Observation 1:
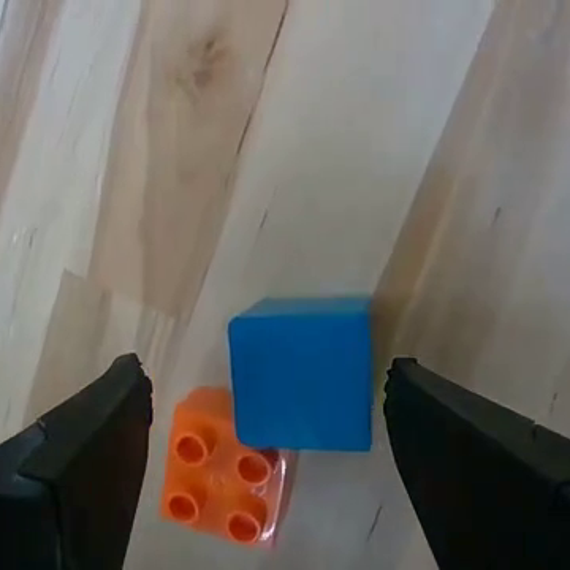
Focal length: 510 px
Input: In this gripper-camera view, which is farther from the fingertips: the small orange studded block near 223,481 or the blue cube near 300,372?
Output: the small orange studded block
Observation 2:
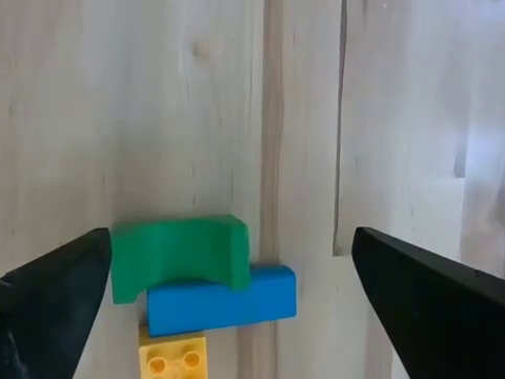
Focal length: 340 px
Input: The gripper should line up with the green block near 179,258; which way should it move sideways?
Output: left
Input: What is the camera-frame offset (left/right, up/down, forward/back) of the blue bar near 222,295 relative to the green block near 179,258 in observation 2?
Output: 0.021 meters right, 0.018 meters down, 0.000 meters back
